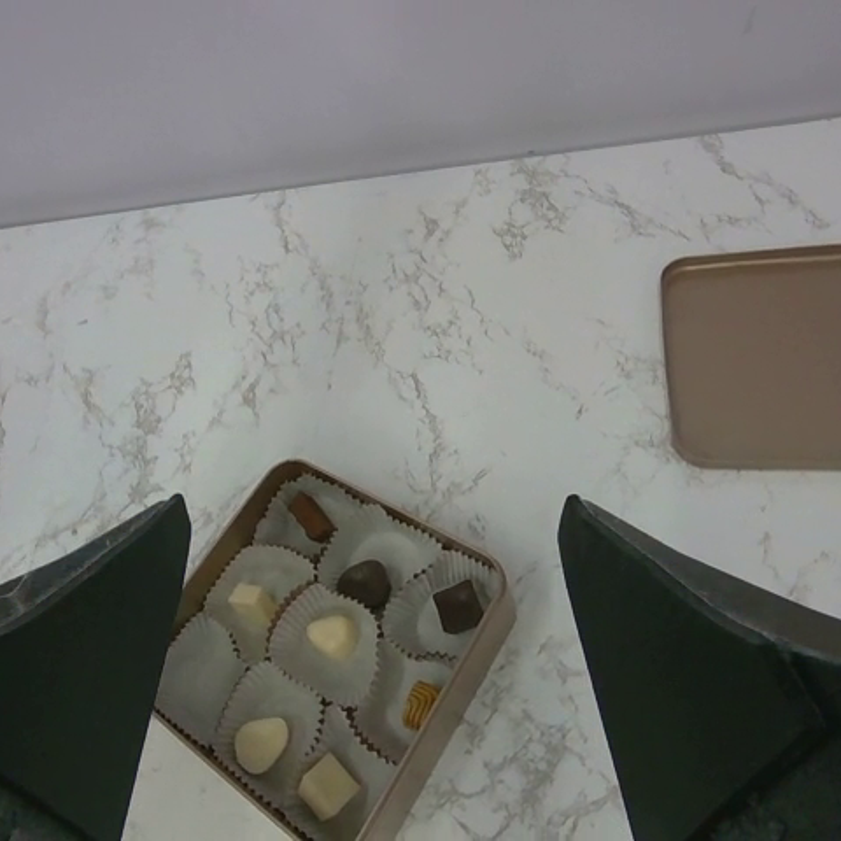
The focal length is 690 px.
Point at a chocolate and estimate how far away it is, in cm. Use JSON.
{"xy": [332, 636], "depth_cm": 44.0}
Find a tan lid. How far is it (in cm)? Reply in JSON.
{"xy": [803, 356], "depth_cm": 47.6}
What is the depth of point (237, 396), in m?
0.599
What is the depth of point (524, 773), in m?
0.386
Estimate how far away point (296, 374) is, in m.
0.595
